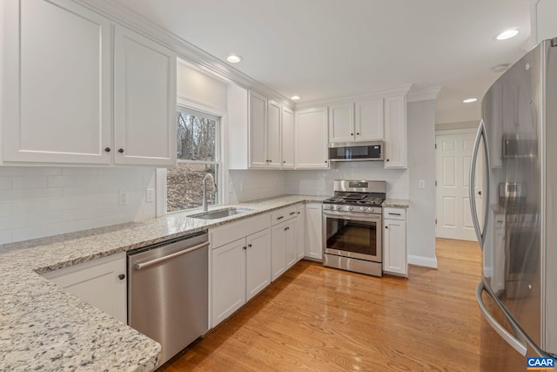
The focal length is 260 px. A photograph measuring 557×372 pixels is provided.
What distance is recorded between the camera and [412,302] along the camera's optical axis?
2.61 meters

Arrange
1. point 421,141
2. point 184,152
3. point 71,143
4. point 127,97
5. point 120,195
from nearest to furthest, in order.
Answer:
point 71,143 < point 127,97 < point 120,195 < point 184,152 < point 421,141

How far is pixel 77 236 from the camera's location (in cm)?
164

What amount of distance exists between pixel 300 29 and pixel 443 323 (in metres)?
2.73

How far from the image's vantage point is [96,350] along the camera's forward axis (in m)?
0.56

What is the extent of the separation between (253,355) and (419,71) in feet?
10.4

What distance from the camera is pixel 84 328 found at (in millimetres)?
646

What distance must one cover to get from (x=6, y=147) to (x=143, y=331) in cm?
121

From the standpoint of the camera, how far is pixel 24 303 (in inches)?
31.3

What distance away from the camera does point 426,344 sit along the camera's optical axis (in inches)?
77.6

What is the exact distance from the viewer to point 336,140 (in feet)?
12.4

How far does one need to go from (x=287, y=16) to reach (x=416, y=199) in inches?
115

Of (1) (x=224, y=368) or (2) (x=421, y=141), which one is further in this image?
(2) (x=421, y=141)

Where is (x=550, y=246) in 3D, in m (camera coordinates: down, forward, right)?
(0.20, 0.85, 0.89)

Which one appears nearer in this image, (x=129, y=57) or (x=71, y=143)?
(x=71, y=143)

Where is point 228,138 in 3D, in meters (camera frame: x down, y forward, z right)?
(-0.60, 3.22, -0.63)

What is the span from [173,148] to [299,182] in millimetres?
2681

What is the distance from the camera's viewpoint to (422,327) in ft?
7.20

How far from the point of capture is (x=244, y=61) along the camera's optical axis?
101 inches

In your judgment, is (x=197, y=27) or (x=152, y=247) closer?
(x=152, y=247)

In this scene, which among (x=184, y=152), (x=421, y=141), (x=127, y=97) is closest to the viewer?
(x=127, y=97)

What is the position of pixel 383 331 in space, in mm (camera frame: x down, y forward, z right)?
(1204, 2135, 869)

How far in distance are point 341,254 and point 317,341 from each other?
5.17 feet
